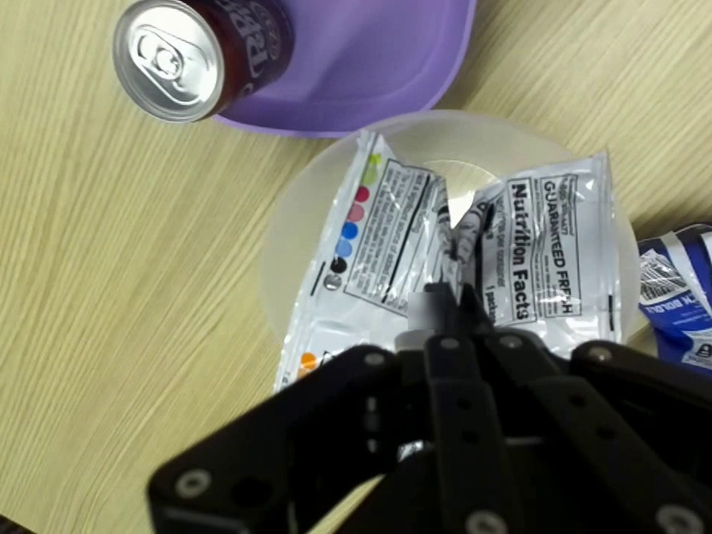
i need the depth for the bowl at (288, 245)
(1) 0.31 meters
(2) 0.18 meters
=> (1) 0.31 meters
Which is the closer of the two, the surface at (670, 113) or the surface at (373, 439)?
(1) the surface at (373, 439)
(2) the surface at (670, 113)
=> (1) the surface at (373, 439)
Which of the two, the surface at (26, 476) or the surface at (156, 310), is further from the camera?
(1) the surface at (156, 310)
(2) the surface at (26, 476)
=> (2) the surface at (26, 476)
